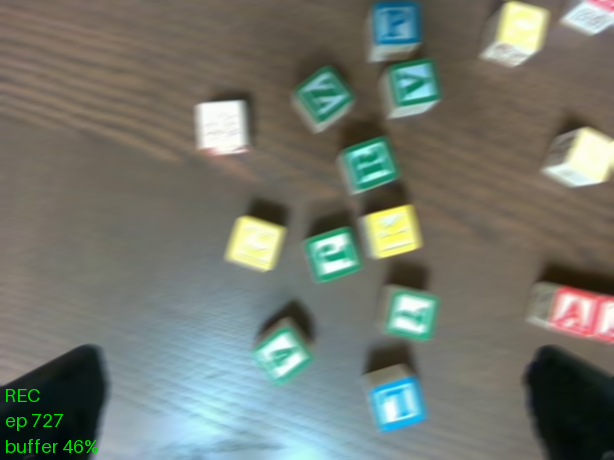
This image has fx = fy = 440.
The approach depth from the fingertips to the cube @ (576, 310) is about 16.7 centimeters.
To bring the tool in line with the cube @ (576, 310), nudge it right.
